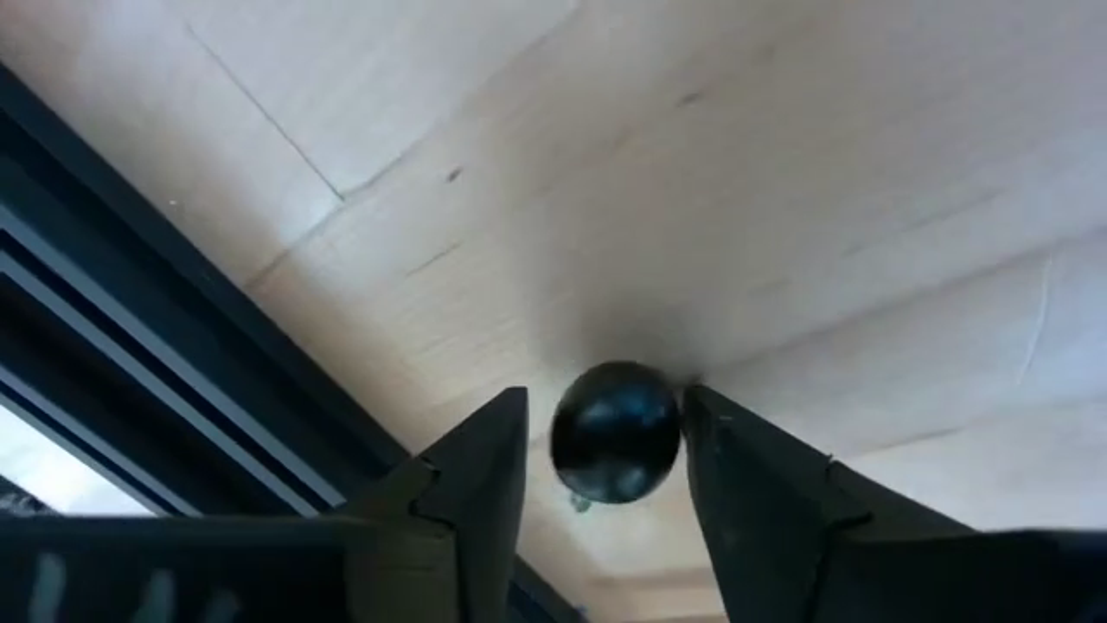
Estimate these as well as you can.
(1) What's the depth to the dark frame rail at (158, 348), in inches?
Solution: 4.2 in
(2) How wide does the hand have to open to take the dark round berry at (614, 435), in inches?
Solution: 0.9 in
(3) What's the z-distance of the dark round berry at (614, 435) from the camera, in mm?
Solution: 89 mm
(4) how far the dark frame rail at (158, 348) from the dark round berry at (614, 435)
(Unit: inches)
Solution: 3.5 in
